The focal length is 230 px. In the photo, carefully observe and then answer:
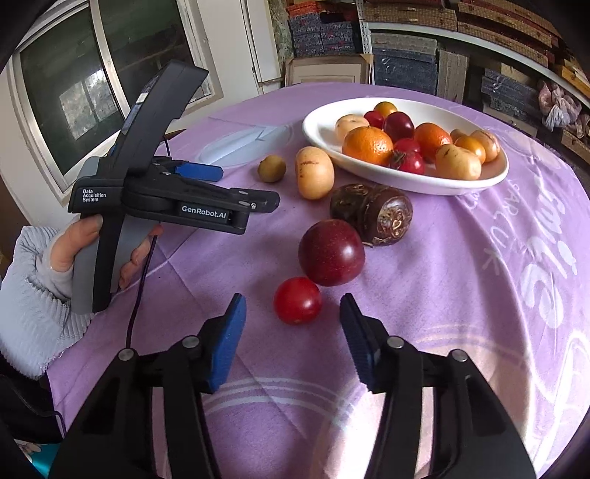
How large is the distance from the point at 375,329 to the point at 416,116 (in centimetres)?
34.8

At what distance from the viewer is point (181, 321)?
0.467ft

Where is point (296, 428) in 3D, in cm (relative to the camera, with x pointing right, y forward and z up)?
(0.2, 8.8, -9.6)

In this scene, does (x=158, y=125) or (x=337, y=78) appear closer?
(x=158, y=125)

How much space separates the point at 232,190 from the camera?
156 mm

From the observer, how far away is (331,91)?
20.05 inches

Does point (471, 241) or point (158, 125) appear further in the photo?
point (471, 241)

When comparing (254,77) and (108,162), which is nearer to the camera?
(108,162)

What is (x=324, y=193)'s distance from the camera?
0.187 m

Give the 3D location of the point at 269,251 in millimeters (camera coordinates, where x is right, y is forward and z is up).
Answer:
(-17, 172, -7)

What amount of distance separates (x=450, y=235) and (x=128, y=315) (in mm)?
279

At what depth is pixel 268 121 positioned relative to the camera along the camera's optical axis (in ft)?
1.289

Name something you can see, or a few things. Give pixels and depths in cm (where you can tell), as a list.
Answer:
- window (91, 91)
- desk (424, 280): 13.2 cm
- small red tomato (297, 300): 12.0 cm
- white bowl (317, 126): 26.6 cm

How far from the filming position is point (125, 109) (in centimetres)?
85.6

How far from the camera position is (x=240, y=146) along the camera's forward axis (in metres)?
0.327

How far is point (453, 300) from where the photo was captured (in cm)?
11.7

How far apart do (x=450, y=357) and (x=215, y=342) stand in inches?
3.52
